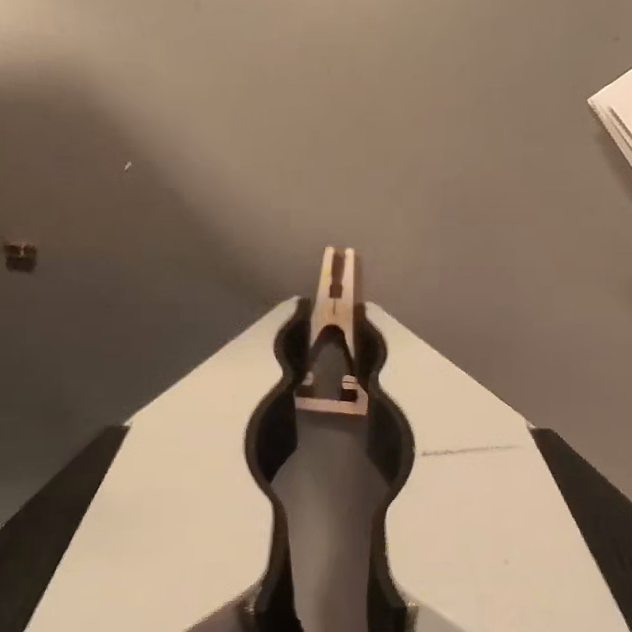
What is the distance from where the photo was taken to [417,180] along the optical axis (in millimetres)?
161

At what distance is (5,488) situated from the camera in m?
0.15

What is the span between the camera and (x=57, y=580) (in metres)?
0.07

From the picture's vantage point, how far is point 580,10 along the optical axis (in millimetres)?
166

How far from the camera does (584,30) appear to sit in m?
0.17

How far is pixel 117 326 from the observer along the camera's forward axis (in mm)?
155

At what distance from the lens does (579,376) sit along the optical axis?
0.511 ft

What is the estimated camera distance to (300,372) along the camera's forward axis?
0.13 metres

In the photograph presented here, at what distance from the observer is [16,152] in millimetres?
160
